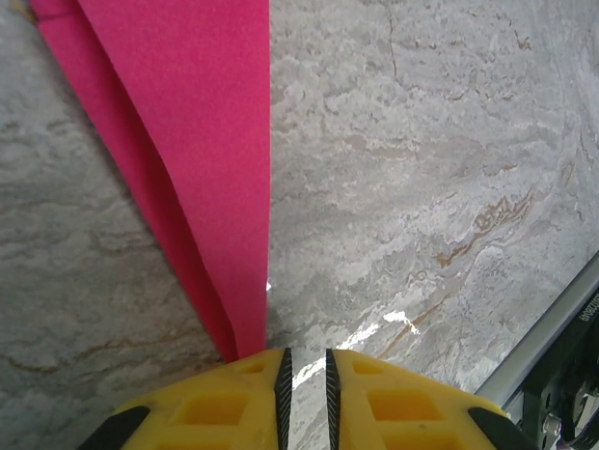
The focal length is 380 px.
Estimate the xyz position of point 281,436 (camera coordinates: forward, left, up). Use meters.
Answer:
(0.080, 0.004, -0.045)

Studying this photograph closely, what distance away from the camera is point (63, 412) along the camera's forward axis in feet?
0.220

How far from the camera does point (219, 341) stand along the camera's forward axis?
8.3 cm

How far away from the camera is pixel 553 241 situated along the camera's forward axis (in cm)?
20.5

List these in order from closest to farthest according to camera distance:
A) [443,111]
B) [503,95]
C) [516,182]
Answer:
[443,111]
[503,95]
[516,182]

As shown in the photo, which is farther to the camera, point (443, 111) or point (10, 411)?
point (443, 111)

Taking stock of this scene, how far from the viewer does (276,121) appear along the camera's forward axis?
3.28 inches

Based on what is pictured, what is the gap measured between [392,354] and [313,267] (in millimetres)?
53

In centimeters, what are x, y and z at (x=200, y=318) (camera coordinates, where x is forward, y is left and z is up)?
(8.1, 2.1, -2.0)

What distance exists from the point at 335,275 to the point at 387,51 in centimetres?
6.1

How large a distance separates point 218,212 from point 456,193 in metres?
0.093

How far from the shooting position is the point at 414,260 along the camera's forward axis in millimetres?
126

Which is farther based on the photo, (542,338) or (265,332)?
(542,338)

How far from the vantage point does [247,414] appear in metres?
0.061

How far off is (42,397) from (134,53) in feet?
0.198

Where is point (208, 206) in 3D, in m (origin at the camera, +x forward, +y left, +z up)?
(0.075, 0.018, 0.004)

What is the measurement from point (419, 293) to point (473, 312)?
0.151ft

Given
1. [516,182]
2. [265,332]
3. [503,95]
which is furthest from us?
[516,182]

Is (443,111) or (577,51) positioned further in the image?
(577,51)

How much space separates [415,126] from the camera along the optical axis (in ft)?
0.371

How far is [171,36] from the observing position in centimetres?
6.5

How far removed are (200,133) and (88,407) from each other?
5.5 cm

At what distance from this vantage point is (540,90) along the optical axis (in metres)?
0.161
